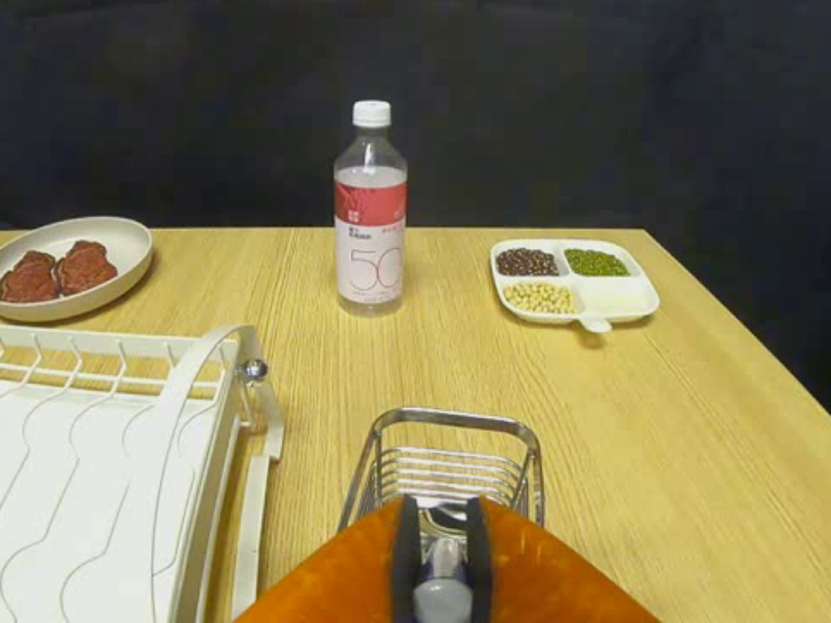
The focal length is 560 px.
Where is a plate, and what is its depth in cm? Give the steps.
Location: (616, 300)
Opposite edges: (493, 281), (655, 287)
Size in the image = √((655 - 493)² + (287 - 281)²) = 162 px
Physical size ≈ 14.9 cm
Depth = focal length · physical size / size in the image = 560 · 14.9 / 162 = 51.5 cm
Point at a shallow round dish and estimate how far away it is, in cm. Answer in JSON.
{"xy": [126, 240], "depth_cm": 54.5}
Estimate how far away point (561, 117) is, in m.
0.672
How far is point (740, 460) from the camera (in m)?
0.303
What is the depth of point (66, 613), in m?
0.179
